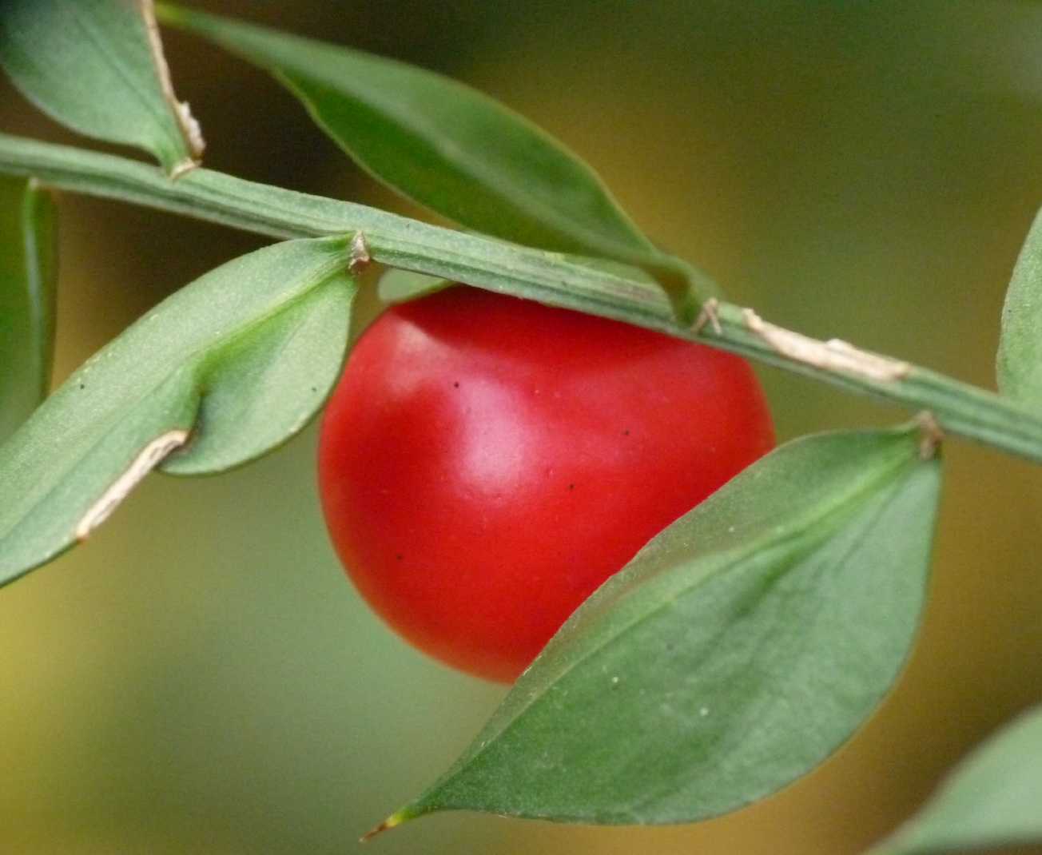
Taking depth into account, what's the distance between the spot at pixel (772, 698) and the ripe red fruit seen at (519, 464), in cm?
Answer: About 1.1 centimeters.
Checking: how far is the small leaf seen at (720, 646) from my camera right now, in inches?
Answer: Roughly 1.7 inches.
